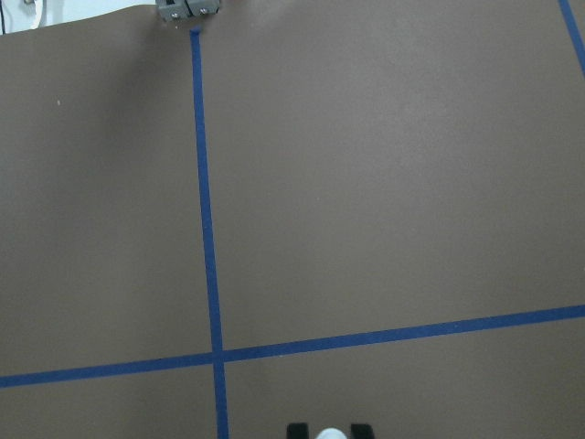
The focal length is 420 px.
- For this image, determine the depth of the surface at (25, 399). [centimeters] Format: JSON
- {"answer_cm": 39}
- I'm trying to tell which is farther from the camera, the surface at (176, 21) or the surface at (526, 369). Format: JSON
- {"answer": "surface at (176, 21)"}
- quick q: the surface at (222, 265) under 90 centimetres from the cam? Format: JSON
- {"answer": true}
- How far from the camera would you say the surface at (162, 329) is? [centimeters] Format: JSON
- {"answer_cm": 40}
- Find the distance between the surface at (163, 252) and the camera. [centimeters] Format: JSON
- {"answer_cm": 42}
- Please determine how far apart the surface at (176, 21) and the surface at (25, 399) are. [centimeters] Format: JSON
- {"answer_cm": 42}
